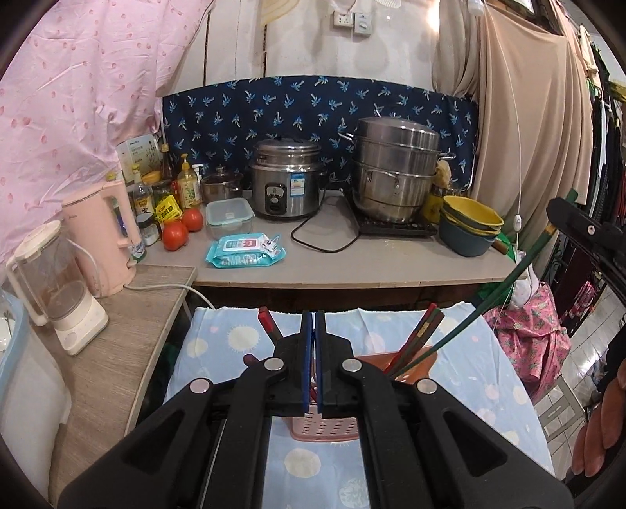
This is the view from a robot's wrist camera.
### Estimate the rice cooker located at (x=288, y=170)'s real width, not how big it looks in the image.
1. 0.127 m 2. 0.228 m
2.

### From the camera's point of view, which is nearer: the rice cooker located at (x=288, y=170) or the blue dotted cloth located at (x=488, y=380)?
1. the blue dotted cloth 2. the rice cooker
1.

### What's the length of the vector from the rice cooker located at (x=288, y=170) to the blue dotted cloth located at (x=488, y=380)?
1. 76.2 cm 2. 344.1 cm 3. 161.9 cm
1.

